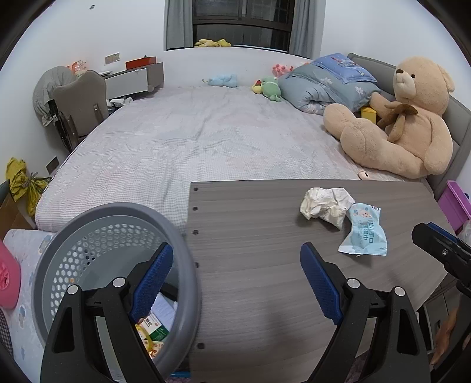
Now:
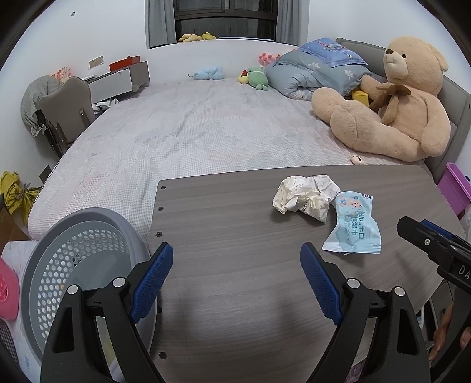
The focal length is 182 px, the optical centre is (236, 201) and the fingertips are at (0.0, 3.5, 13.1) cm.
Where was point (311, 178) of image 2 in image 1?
[330, 190]
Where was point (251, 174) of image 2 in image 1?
[276, 183]
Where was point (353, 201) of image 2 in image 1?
[364, 211]
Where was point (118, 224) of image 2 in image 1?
[157, 220]
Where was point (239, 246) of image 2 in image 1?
[271, 245]
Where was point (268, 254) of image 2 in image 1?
[295, 253]
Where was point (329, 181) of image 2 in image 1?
[345, 193]
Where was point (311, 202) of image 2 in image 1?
[330, 211]
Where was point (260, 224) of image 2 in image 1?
[287, 227]
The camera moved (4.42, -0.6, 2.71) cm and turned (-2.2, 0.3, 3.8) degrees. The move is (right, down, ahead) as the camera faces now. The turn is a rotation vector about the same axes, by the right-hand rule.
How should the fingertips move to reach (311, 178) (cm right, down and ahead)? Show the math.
Same point in image 1: (330, 190)
Lens distortion: too large to triangulate
Estimated depth: about 23.7 cm
Right of the camera: about 10.5 cm
Down from the camera: about -3.2 cm
From the fingertips = (right, down, depth) - fingertips = (10.5, -3.2, 23.7) - (0.0, 3.5, 13.1) = (10.5, -6.7, 10.6) cm
Between the fingers? no
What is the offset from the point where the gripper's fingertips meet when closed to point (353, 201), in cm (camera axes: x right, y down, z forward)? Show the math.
Same point in image 1: (364, 211)
Lens distortion: too large to triangulate
Estimated depth: about 21.7 cm
Right of the camera: about 16.5 cm
Down from the camera: about 0.0 cm
From the fingertips = (right, down, depth) - fingertips = (16.5, 0.0, 21.7) - (0.0, 3.5, 13.1) = (16.5, -3.5, 8.6) cm
Between the fingers? no
